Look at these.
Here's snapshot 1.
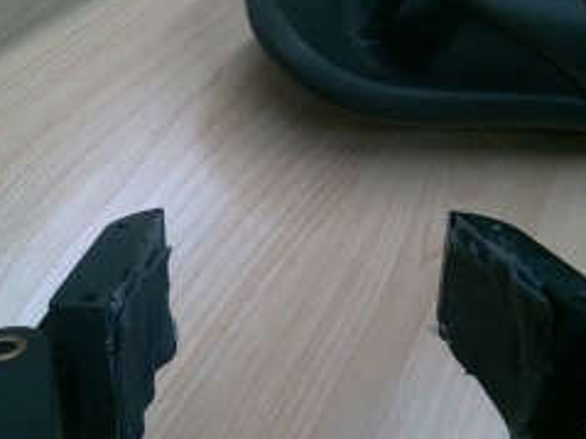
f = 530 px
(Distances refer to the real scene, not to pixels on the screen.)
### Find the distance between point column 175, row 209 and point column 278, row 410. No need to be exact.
I'd say 8 centimeters.

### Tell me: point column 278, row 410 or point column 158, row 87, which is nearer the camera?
Point column 278, row 410 is the nearer one.

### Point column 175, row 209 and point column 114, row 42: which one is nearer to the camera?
Point column 175, row 209 is the nearer one.

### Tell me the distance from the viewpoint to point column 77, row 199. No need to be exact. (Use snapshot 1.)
Its depth is about 19 centimeters.

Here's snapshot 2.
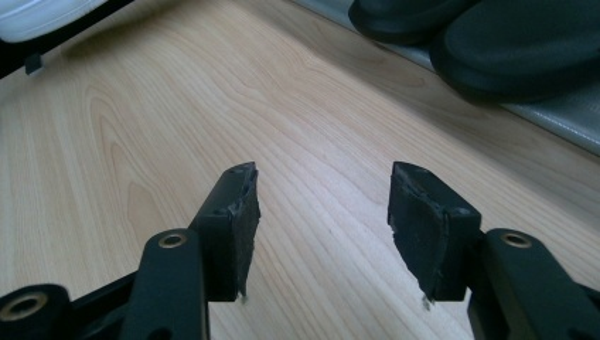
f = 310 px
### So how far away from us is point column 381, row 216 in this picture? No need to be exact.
Its depth is about 18 centimeters.

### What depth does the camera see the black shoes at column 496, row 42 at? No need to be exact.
Close to 19 centimeters.

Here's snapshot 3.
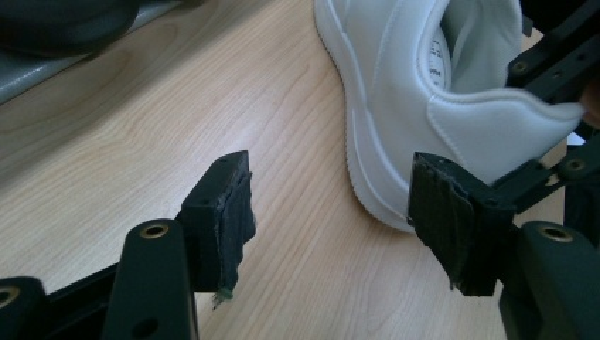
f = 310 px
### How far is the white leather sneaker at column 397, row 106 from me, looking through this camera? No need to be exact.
Estimated at 17 centimeters.

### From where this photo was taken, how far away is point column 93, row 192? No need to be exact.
16 centimeters from the camera.

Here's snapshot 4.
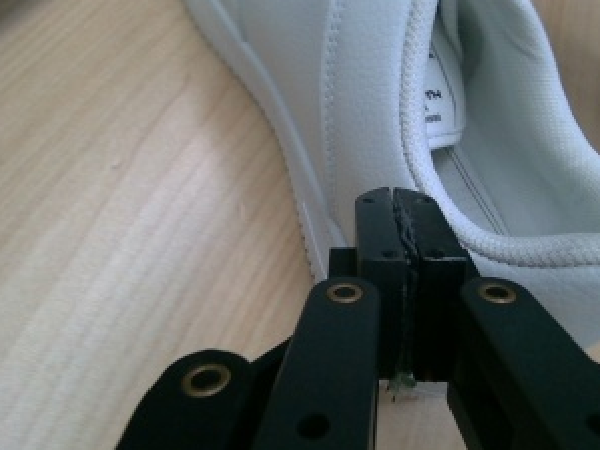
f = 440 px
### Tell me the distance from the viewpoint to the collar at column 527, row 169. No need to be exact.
Depth: 16 centimeters.

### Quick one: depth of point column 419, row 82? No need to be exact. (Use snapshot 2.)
It's 23 centimeters away.

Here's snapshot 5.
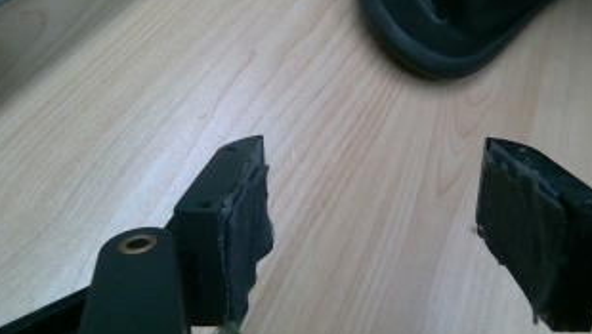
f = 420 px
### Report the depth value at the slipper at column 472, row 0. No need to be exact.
I'd say 26 centimeters.

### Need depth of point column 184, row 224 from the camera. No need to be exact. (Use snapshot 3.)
I'd estimate 7 centimeters.

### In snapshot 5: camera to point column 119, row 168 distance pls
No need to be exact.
Depth: 19 centimeters.

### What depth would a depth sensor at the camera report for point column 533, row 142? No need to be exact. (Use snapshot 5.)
Point column 533, row 142 sits about 26 centimeters away.

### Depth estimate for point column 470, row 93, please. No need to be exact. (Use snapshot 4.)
Depth: 18 centimeters.

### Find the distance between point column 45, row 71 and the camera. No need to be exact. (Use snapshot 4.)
Close to 18 centimeters.

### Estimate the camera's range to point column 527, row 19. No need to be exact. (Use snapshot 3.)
I'd say 43 centimeters.

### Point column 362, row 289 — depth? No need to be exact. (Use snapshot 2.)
Roughly 16 centimeters from the viewpoint.

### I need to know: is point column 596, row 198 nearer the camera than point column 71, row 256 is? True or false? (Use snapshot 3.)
false

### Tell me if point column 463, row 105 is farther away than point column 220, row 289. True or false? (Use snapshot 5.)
true

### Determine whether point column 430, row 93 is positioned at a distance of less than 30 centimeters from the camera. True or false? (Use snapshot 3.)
true

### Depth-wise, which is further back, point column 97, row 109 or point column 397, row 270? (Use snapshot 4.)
Point column 97, row 109.

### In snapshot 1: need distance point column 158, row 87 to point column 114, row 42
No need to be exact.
It's about 3 centimeters.

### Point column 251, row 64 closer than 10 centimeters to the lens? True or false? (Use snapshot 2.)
false

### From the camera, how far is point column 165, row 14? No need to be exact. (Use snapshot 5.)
It's 23 centimeters away.

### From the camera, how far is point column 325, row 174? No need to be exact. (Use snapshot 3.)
Somewhere near 21 centimeters.

